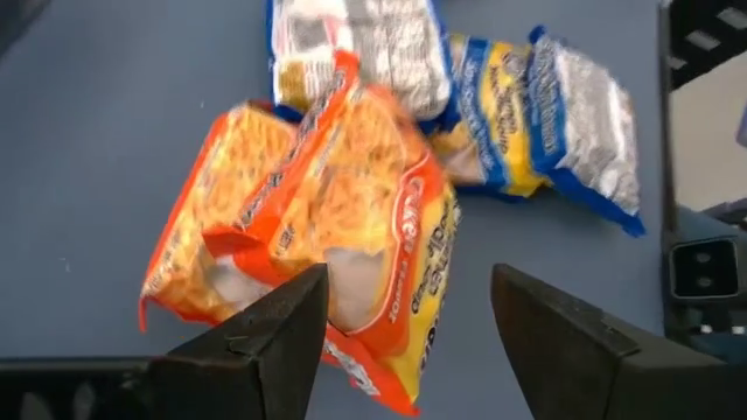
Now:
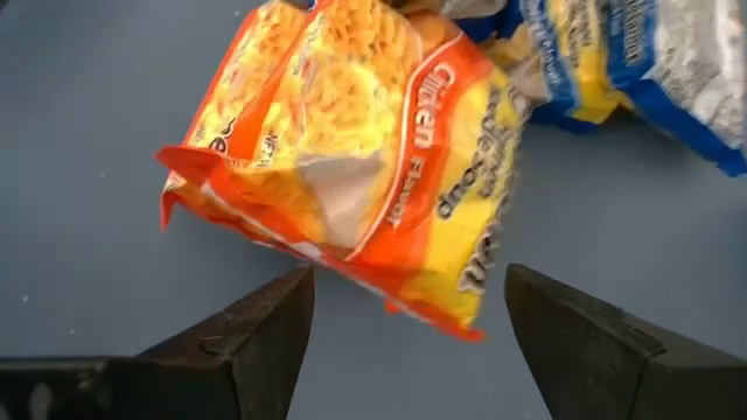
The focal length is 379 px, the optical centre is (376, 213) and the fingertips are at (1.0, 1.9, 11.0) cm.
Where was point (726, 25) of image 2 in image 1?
[619, 113]
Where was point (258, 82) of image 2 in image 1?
[230, 187]
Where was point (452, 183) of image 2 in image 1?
[418, 284]
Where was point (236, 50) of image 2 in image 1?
[208, 156]
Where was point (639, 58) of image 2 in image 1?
[554, 148]
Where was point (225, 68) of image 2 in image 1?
[198, 173]
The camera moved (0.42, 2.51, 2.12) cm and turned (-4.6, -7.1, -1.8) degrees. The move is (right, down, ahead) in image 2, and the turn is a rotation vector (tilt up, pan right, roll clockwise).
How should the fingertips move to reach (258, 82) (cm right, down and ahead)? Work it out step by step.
Same point in image 1: (230, 187)
Lens distortion: small
With the camera's turn undone = (230, 187) rotated by (4.6, 7.1, 1.8) degrees = (282, 154)
Shift in y = 154 − 82 = 72 px
Pixels from centre = 154 − 213 = -59 px
Depth = (focal length × move down − pixels from centre × move ahead) ÷ shift = (379 × 2.51 − (-59) × 2.12) ÷ 72 = (951.29 − (-125.08)) ÷ 72 = 1076.37 ÷ 72 = 14.9 cm
Right of the camera = (x − centre x) × depth ÷ focal length = (258 − 376) × 14.9 ÷ 379 = -4.6 cm
Down from the camera = (y − centre y) × depth ÷ focal length = (82 − 213) × 14.9 ÷ 379 = -5.2 cm
Offset = (right, down, depth) − fingertips = (-4.6, -5.2, 14.9) − (1.0, 1.9, 11.0) = (-5.6, -7.1, 3.9) cm
Would closing now pinch that exact spot? no
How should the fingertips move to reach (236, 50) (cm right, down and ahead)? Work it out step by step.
Same point in image 1: (208, 156)
Lens distortion: small
With the camera's turn undone = (208, 156) rotated by (4.6, 7.1, 1.8) degrees = (262, 123)
Shift in y = 123 − 50 = 73 px
Pixels from centre = 123 − 213 = -90 px
Depth = (focal length × move down − pixels from centre × move ahead) ÷ shift = (379 × 2.51 − (-90) × 2.12) ÷ 73 = (951.29 − (-190.8)) ÷ 73 = 1142.09 ÷ 73 = 15.6 cm
Right of the camera = (x − centre x) × depth ÷ focal length = (236 − 376) × 15.6 ÷ 379 = -5.8 cm
Down from the camera = (y − centre y) × depth ÷ focal length = (50 − 213) × 15.6 ÷ 379 = -6.7 cm
Offset = (right, down, depth) − fingertips = (-5.8, -6.7, 15.6) − (1.0, 1.9, 11.0) = (-6.8, -8.6, 4.6) cm
Would closing now pinch that exact spot? no
